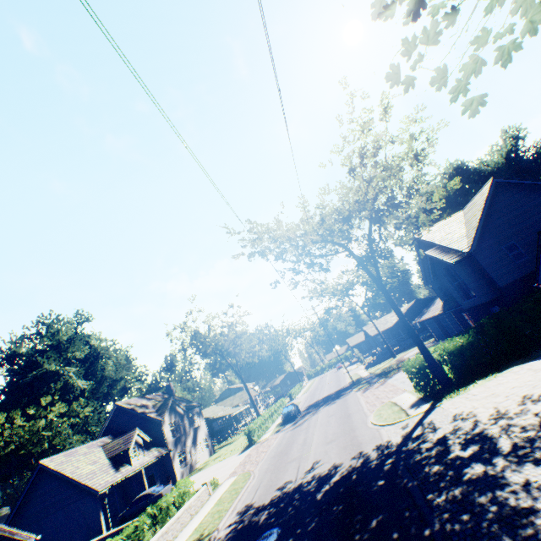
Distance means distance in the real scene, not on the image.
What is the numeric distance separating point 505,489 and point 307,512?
6.97 meters

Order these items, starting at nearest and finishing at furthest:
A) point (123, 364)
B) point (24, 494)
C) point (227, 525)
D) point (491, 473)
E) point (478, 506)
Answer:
point (478, 506)
point (491, 473)
point (227, 525)
point (24, 494)
point (123, 364)

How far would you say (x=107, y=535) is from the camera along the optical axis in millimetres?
19547

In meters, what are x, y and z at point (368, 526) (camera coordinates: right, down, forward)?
(2.87, 7.52, 7.95)

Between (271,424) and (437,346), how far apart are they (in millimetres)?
28531

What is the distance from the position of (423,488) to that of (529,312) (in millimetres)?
14693

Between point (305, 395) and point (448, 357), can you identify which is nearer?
point (448, 357)

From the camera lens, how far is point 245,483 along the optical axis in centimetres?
1764

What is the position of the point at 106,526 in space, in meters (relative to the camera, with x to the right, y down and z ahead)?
(-14.48, 22.64, 23.95)

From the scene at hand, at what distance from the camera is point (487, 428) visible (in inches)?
391

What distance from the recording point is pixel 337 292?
156 ft

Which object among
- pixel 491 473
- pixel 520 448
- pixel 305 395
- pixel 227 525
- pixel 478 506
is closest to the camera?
pixel 478 506

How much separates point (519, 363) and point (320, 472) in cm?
1213

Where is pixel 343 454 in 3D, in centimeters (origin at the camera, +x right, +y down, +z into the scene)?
(387, 974, 1433)

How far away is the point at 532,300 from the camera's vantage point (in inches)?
702

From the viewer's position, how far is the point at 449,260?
22.2 m

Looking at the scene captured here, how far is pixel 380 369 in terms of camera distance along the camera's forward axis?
38.1 metres

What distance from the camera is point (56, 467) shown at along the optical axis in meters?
23.7

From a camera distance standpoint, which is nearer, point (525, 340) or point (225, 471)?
point (525, 340)

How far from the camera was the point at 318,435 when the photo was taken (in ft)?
67.2

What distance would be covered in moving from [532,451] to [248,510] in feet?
40.8

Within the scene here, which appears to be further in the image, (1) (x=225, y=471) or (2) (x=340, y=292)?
(2) (x=340, y=292)

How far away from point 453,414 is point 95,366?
6727 centimetres
